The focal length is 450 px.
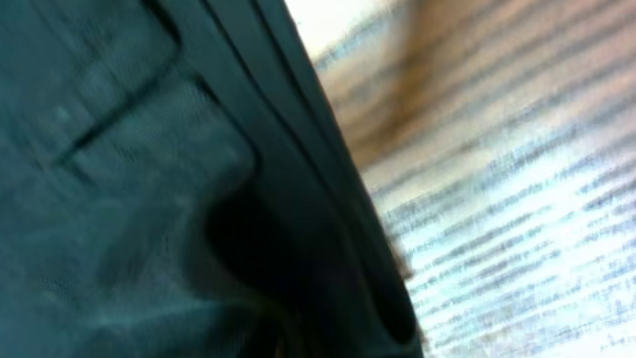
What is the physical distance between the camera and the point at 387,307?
0.391ft

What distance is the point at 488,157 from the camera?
0.323 feet

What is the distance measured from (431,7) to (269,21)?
0.106 ft

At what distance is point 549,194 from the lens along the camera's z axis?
100 mm

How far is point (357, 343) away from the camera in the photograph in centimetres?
12.3

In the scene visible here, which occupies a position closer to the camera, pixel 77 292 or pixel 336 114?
pixel 336 114

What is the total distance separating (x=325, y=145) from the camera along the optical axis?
0.10m

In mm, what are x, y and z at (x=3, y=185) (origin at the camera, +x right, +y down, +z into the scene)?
(-86, 2, 116)

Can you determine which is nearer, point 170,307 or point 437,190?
point 437,190

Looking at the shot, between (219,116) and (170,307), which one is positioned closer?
(219,116)

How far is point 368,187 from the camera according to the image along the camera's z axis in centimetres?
10.6

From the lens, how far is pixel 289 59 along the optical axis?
94 mm

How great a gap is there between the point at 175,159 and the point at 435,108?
6.1 centimetres

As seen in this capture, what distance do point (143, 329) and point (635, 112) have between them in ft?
0.44

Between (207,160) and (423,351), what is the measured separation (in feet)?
0.26

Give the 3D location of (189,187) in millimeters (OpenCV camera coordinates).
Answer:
(-32, 2, 109)

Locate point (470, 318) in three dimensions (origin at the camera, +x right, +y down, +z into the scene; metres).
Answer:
(0.040, 0.036, 0.120)

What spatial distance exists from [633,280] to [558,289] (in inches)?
0.62

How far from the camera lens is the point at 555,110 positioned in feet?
0.30

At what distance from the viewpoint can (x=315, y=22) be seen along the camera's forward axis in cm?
9.0
